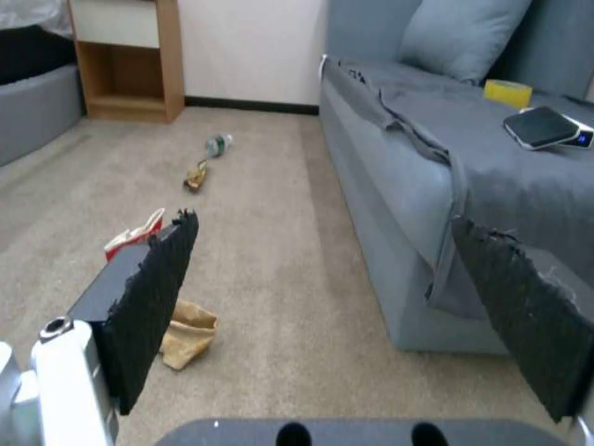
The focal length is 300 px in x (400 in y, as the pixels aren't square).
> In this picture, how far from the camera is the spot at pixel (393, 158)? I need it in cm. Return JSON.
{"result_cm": 56.1}
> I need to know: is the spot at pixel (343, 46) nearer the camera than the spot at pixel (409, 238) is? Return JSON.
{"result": false}
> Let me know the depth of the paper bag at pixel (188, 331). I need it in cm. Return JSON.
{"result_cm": 55.4}
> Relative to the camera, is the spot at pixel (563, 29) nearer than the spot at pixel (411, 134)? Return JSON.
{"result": false}
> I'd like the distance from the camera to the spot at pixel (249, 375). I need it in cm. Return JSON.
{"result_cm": 54.6}
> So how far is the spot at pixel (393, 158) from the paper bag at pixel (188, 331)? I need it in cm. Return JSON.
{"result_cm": 45.2}
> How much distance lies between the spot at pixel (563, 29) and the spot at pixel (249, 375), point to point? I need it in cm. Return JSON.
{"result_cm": 122.9}
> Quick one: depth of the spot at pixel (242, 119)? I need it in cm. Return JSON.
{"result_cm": 170.9}
